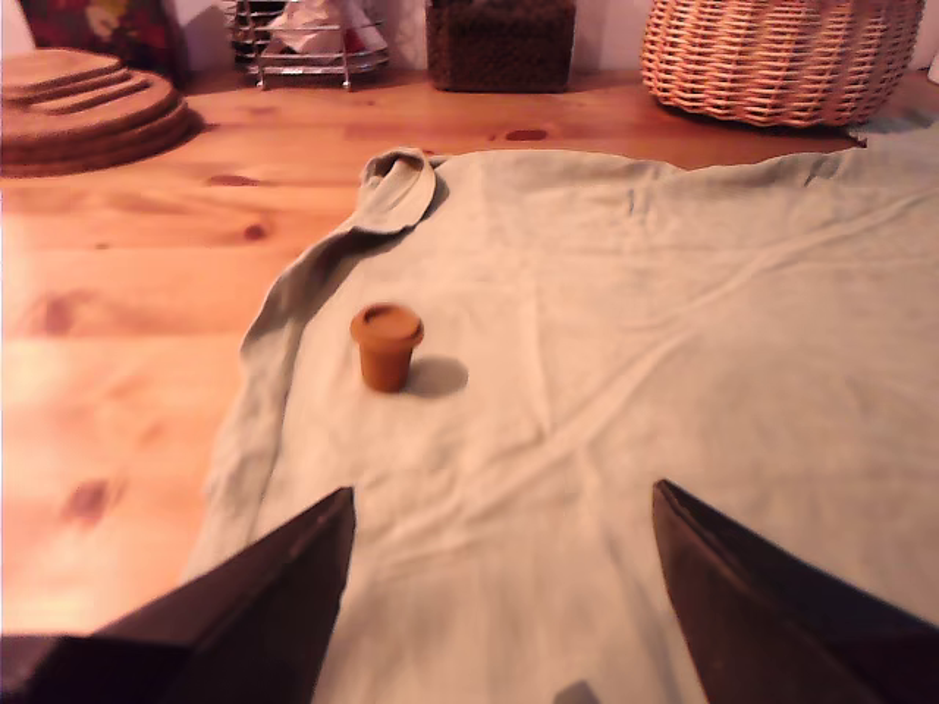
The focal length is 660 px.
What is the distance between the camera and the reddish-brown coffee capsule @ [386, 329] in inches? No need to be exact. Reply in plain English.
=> It's 11 inches away.
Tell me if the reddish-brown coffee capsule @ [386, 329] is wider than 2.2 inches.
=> Nope.
